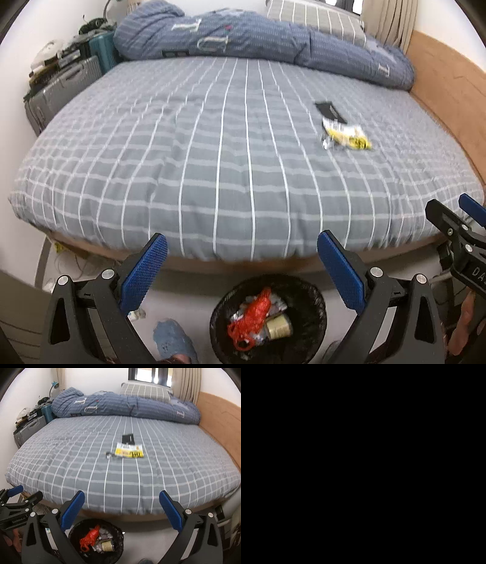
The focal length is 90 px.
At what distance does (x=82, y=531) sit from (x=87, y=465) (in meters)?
0.403

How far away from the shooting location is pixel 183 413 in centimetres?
76.6

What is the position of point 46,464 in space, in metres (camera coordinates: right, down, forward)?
(-0.321, -0.005, 0.295)

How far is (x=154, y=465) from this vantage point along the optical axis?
325 millimetres

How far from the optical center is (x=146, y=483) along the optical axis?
0.268 metres

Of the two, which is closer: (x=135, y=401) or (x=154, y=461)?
(x=154, y=461)

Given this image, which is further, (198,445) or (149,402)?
(149,402)

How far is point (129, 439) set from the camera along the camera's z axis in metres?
0.455

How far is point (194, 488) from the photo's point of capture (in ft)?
0.840

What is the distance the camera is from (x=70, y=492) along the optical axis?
0.244 m

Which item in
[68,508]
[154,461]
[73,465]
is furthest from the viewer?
[154,461]

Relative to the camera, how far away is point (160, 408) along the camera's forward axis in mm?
743

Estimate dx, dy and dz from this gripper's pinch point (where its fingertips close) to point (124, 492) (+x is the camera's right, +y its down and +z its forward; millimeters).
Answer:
(4, 34, 118)

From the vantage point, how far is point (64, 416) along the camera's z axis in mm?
855

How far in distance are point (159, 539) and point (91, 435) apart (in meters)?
0.867

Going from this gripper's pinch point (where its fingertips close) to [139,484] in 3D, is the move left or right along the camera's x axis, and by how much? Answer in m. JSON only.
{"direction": "right", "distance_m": 0.048}

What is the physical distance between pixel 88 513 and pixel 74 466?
22.4cm

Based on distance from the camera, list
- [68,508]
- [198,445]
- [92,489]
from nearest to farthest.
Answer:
[68,508]
[92,489]
[198,445]

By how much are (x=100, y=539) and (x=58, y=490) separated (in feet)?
1.305

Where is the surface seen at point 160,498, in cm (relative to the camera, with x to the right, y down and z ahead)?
(4.8, 4.1, 10.6)

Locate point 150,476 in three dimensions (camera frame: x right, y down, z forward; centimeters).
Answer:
(8.6, 3.3, 28.3)

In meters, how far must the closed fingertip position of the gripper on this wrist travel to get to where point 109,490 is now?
0.128

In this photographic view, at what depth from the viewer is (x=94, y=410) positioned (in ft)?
2.589

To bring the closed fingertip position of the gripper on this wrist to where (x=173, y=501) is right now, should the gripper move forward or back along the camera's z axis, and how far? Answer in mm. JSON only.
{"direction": "back", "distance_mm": 46}

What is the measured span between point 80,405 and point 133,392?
0.610m

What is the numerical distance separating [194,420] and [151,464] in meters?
1.150
